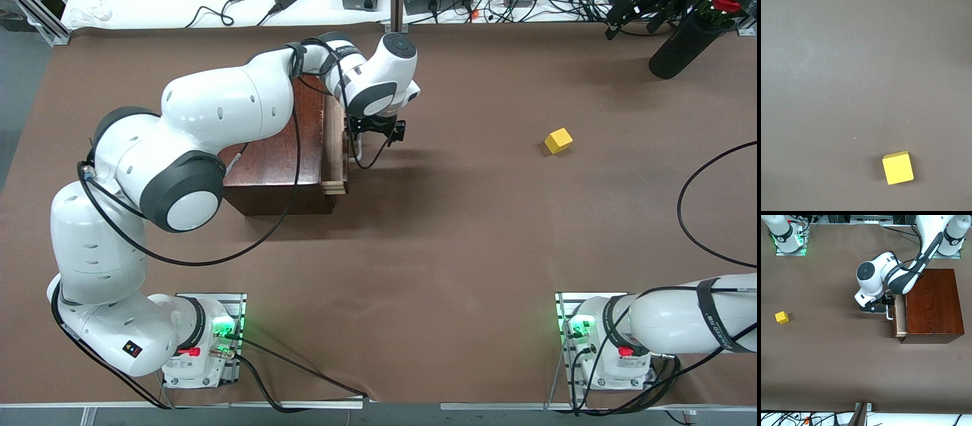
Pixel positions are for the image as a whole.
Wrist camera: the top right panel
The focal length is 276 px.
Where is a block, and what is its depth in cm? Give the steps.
Location: (897, 167)
Edge pixels: (894, 152), (901, 183)
Apparent size = √((901 - 894)² + (183 - 152)²) = 32 px
True size ≈ 5.9 cm
Distance from the camera = focal length × true size / apparent size = 276 × 5.9 / 32 = 50.9 cm
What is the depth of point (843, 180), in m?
0.565
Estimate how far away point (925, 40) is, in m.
0.530
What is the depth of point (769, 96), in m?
0.554
